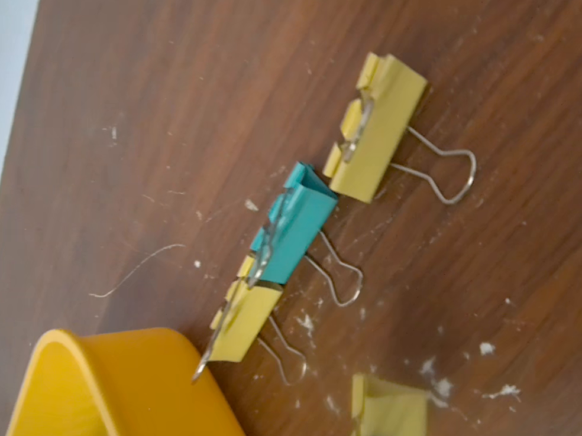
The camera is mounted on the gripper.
Check if pixel <126, 282> is closer to camera than pixel <329, 403>. Write 1 for yes and 0 for no.
0
Which one's nearer, pixel <572, 341> or pixel <167, 250>?
pixel <572, 341>
In terms of depth, which comes first from the camera: pixel <466, 324> or pixel <187, 315>?
pixel <466, 324>
What's the spatial distance between pixel <166, 270> and pixel <167, 250>? Answer in centimeters. Digits only.
1.3
Range to pixel <166, 270>? Answer in centimeters. Digits only.
27.7
